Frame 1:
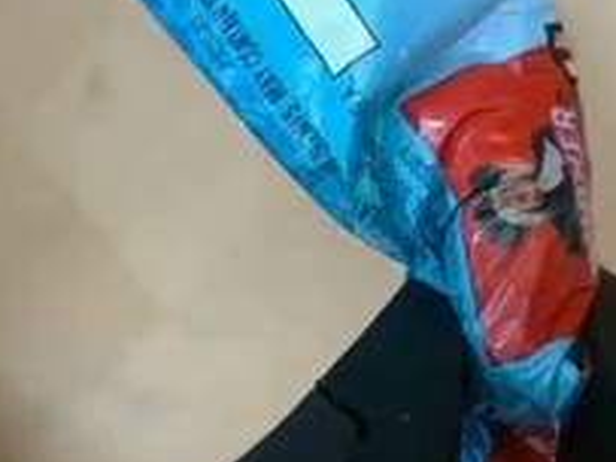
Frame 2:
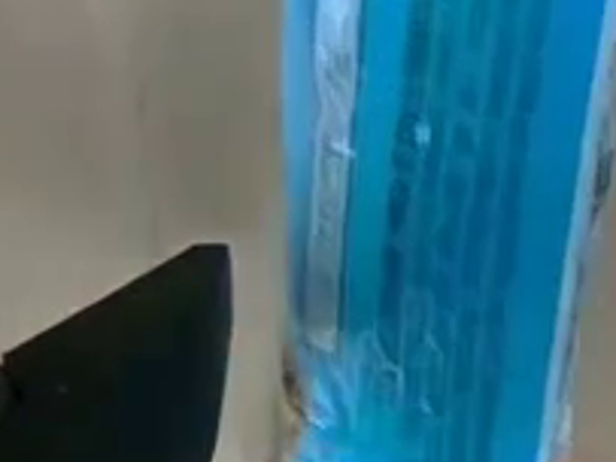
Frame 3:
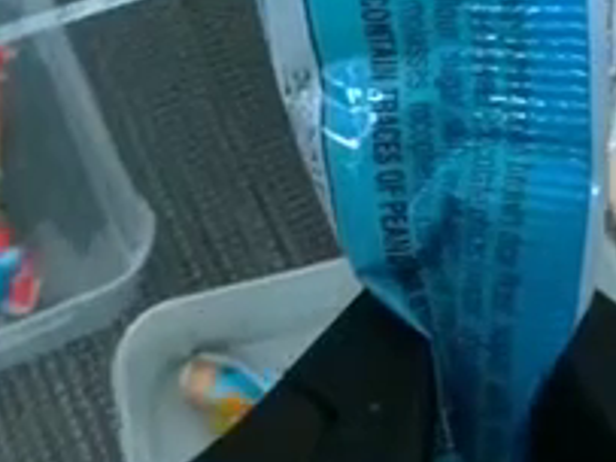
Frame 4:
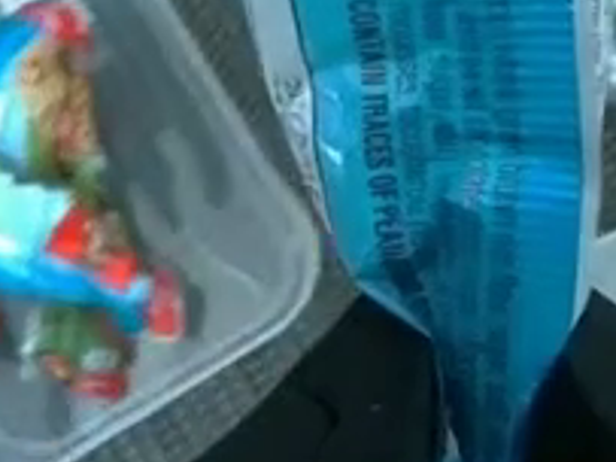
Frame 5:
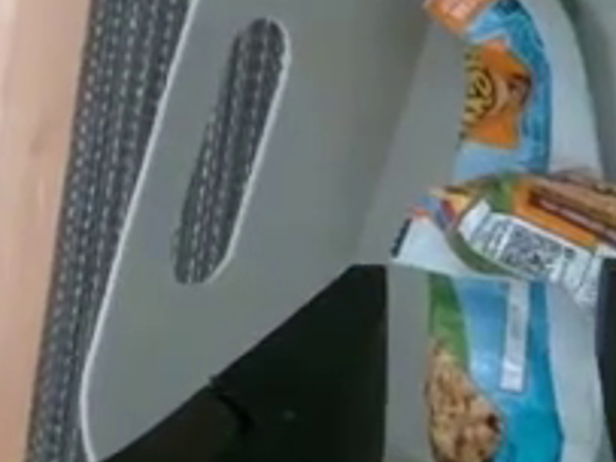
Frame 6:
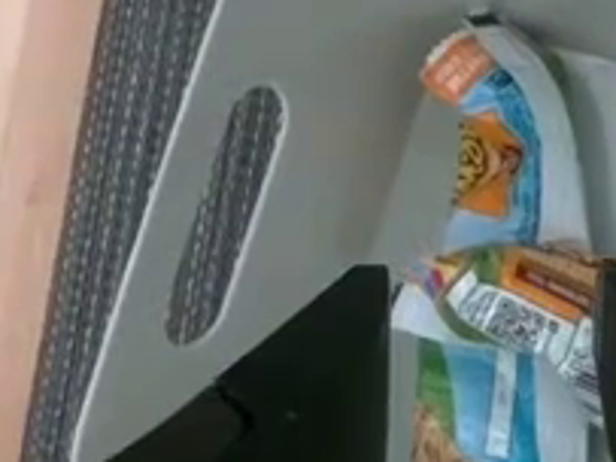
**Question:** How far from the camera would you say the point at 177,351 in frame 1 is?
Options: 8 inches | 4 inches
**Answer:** 8 inches

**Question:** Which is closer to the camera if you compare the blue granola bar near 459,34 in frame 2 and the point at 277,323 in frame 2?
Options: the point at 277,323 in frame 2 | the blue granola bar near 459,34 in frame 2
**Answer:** the blue granola bar near 459,34 in frame 2

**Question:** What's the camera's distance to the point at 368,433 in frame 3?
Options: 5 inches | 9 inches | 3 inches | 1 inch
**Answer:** 3 inches

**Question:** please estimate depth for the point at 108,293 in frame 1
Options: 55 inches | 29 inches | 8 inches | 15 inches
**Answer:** 8 inches

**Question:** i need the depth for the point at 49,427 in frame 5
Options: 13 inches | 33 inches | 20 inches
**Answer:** 13 inches

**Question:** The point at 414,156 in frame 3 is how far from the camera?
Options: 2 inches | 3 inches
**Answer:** 3 inches

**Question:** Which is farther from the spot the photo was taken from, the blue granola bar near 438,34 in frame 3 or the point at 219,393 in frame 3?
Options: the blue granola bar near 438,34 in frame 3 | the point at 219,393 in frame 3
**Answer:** the point at 219,393 in frame 3

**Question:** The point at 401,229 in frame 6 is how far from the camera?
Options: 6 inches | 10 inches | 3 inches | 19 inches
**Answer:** 10 inches

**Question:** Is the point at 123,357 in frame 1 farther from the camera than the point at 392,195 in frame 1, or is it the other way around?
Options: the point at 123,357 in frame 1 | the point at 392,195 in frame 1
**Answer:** the point at 123,357 in frame 1

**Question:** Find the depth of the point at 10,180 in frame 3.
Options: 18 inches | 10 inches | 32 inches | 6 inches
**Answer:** 18 inches

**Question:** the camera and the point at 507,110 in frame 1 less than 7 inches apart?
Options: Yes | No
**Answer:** Yes

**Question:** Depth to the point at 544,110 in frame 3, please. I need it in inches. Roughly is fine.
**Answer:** 3 inches.

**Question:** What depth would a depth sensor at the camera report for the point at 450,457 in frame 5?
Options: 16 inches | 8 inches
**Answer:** 8 inches

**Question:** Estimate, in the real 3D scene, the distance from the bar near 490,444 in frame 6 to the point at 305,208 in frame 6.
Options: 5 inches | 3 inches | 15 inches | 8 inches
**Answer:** 3 inches

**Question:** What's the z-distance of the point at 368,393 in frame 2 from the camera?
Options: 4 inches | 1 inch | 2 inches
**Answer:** 4 inches

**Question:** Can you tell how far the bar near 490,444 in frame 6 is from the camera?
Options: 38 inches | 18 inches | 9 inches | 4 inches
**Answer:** 9 inches

